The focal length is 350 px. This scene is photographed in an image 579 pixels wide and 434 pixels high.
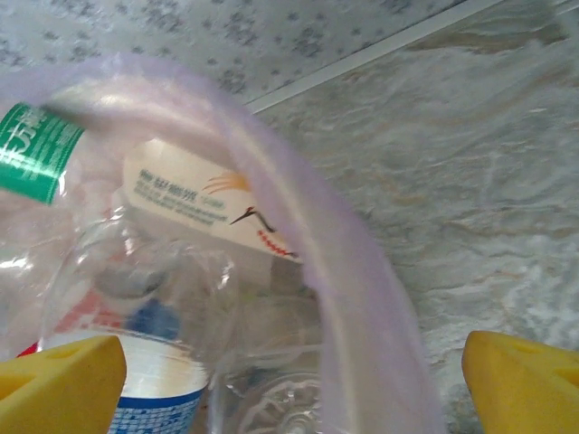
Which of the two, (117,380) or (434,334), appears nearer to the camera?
(117,380)

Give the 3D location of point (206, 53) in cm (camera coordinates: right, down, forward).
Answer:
(-10.4, -20.2, 43.3)

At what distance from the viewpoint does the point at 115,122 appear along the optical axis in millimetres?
167

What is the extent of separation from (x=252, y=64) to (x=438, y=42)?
0.747 ft

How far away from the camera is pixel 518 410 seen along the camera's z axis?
0.073 m

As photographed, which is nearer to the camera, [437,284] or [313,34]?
[437,284]

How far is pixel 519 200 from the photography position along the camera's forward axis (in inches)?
13.11

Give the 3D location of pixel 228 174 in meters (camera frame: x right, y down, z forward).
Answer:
(-0.034, -0.024, 0.194)

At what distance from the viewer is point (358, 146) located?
0.419m

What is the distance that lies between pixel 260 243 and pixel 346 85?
1.068ft

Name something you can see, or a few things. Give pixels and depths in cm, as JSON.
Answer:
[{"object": "liner", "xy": [312, 262], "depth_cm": 9.1}, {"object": "bottles", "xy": [194, 193], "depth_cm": 18.2}]

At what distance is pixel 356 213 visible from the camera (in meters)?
0.401

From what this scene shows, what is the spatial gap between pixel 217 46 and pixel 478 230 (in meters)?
0.359

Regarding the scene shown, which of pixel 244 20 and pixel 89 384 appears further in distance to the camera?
pixel 244 20

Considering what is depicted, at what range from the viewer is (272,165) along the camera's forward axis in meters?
0.101

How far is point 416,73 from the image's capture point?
1.336 feet

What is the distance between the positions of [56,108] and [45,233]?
0.265 feet

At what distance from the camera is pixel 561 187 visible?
320mm
